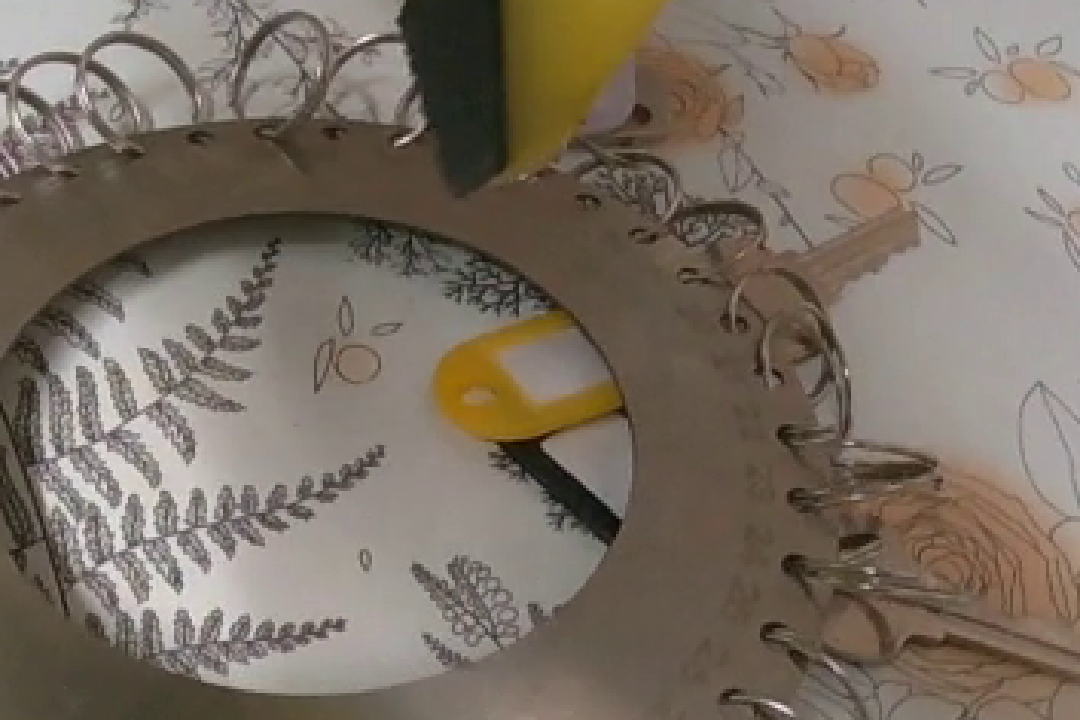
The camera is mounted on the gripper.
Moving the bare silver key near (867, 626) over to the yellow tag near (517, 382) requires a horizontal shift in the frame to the left.
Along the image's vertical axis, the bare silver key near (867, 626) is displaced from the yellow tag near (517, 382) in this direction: down.
